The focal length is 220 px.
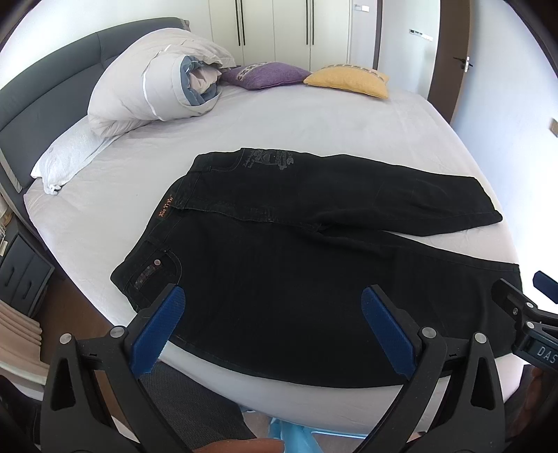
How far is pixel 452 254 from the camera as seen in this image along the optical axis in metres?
0.344

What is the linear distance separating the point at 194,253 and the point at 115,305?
206 millimetres

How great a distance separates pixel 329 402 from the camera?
0.727 feet

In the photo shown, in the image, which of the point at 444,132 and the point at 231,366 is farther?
the point at 444,132

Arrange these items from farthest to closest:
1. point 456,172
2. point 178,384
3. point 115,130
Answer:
1. point 115,130
2. point 456,172
3. point 178,384

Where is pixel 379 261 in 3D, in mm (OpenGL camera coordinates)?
(187, -62, -347)

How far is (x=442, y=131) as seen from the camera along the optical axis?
0.717 meters

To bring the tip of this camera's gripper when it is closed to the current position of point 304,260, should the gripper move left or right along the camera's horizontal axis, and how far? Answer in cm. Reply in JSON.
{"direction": "right", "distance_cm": 5.1}

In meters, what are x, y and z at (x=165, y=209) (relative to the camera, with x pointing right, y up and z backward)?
(-0.232, 0.035, -0.422)

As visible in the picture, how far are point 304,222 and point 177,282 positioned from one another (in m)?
0.251

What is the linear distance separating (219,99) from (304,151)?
0.713 metres

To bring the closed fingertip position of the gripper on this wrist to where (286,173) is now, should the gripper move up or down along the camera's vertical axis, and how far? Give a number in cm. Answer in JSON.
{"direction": "up", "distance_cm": 15.6}

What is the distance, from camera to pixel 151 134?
776mm

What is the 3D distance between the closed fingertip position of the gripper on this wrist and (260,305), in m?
0.196

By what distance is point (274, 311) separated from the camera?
29.9 cm

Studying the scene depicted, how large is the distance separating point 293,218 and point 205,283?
19.9cm

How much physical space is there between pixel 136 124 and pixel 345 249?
3.515 ft

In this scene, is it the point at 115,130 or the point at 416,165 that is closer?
the point at 416,165

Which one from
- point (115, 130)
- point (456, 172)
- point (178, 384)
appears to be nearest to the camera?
point (178, 384)

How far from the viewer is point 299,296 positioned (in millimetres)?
316

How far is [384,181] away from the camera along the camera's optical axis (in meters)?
0.480

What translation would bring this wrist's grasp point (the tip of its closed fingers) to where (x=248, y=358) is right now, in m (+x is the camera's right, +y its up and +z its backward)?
(-0.036, -0.147, -0.126)

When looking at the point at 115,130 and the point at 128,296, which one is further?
the point at 115,130

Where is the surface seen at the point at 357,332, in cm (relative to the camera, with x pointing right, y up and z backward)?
(12.3, -15.6, -27.4)

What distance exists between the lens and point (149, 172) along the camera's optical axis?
58.5 cm

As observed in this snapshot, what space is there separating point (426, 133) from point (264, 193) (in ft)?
2.575

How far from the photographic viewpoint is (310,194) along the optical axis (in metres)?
0.453
